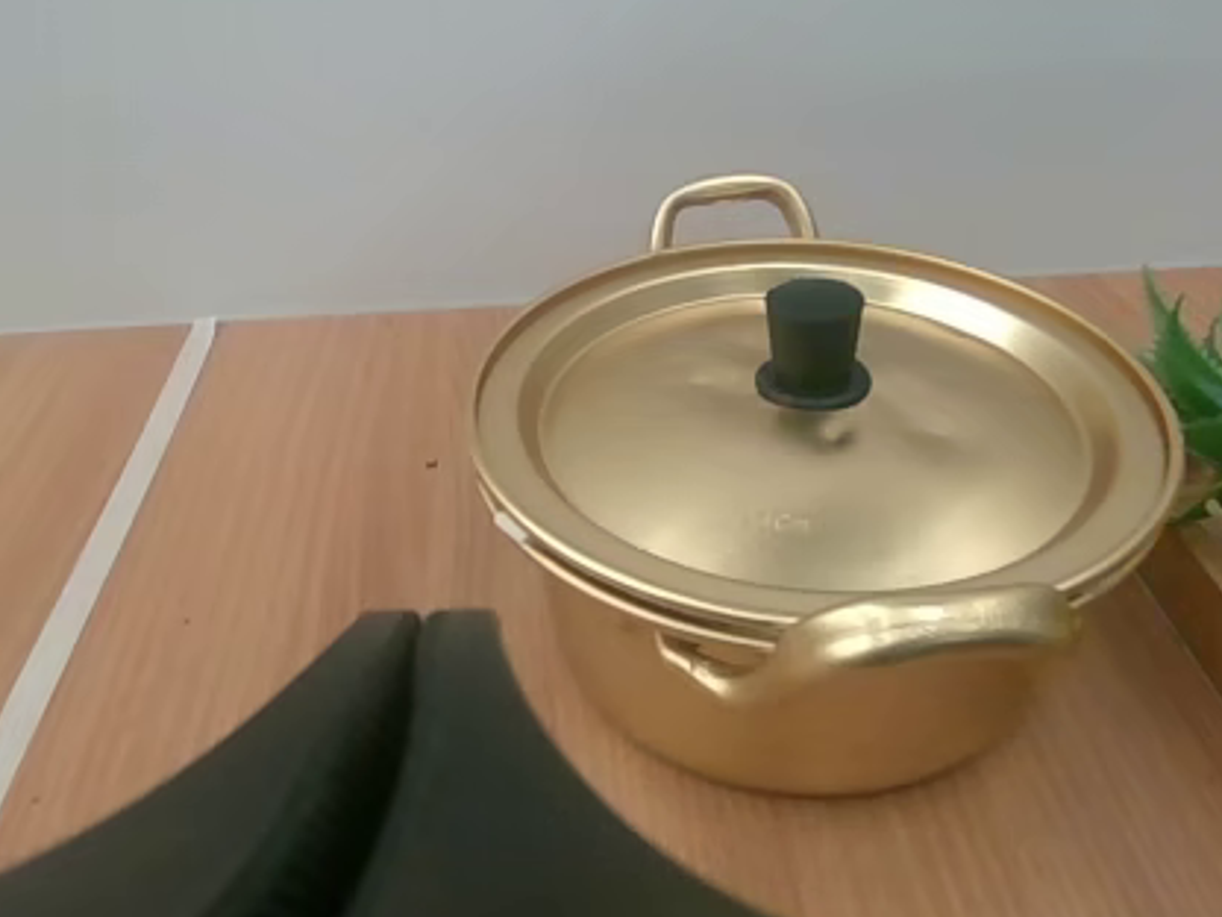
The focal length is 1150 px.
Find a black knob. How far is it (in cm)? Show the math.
Position in the image: (812, 345)
Edges: (813, 277), (813, 410)
Size in the image = 410 − 277 = 133 px
Physical size ≈ 3.2 cm
Distance = focal length × physical size / size in the image = 1150 × 3.2 / 133 = 27.7 cm
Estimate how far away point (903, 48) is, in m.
0.44
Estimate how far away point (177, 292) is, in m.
0.49
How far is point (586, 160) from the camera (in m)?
0.46
